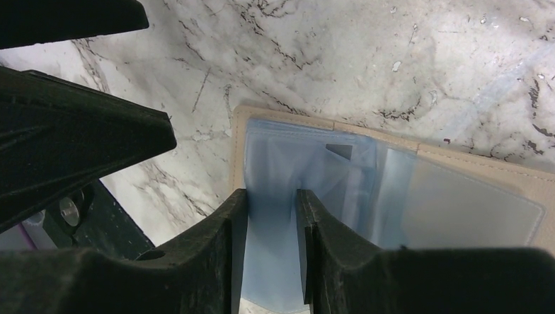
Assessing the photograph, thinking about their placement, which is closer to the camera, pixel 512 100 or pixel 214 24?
pixel 512 100

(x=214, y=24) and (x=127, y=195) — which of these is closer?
(x=214, y=24)

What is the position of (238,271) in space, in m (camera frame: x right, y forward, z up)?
(-0.014, 0.115, -0.043)

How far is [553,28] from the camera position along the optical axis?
0.349 ft

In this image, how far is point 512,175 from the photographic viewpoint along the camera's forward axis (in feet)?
0.396

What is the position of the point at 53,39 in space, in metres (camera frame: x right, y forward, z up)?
(-0.108, 0.149, 0.057)

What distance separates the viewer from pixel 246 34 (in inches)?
6.61

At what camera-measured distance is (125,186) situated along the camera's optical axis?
0.256 m

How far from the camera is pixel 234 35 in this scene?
0.563 ft

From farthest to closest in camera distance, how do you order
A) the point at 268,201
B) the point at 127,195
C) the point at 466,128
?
1. the point at 127,195
2. the point at 268,201
3. the point at 466,128

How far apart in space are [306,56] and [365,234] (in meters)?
0.094

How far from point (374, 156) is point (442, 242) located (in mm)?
49

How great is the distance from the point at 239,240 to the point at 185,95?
0.120m

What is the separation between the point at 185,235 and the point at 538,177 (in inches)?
5.29

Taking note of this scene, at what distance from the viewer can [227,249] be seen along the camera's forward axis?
91mm

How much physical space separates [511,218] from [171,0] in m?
0.212

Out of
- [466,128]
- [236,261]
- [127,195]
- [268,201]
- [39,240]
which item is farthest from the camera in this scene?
[39,240]

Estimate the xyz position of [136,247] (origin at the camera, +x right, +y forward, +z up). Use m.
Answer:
(-0.121, 0.268, -0.079)

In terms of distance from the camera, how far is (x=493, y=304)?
0.030m

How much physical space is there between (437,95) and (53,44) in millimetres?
294

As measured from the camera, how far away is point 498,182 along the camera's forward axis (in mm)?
123

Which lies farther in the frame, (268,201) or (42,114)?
(268,201)

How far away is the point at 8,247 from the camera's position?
1.313 ft
